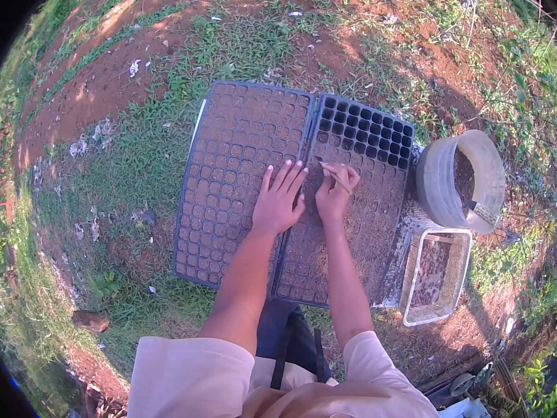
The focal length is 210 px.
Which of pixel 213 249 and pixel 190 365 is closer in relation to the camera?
pixel 190 365

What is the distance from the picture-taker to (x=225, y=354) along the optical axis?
166 mm

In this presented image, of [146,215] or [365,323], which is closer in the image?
[365,323]

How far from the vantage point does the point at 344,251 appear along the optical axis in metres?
0.412

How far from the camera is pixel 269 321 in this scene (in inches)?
23.56

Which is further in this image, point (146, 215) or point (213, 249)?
point (146, 215)

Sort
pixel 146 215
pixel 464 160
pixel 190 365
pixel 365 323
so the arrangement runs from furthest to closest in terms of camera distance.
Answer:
1. pixel 146 215
2. pixel 464 160
3. pixel 365 323
4. pixel 190 365

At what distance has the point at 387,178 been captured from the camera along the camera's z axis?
47.6 centimetres

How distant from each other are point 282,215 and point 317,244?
113 millimetres

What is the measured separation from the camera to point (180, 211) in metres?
0.493

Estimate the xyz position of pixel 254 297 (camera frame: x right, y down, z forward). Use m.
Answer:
(-0.033, 0.112, 0.255)

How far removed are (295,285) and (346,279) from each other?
154 mm

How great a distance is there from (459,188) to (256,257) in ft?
1.929

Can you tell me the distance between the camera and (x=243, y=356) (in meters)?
0.174

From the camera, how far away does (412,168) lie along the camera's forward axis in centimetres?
51.2

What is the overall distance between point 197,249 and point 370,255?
0.429m

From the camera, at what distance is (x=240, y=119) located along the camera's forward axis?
47.5 centimetres

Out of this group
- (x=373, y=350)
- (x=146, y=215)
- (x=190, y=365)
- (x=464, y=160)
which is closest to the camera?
(x=190, y=365)

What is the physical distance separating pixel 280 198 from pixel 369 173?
0.223 meters

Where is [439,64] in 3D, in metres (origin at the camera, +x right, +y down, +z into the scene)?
(1.276, -1.198, 1.051)

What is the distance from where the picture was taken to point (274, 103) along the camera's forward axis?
471 mm

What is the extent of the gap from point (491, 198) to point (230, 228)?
0.708 m

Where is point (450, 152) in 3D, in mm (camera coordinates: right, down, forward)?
(361, -121, 331)
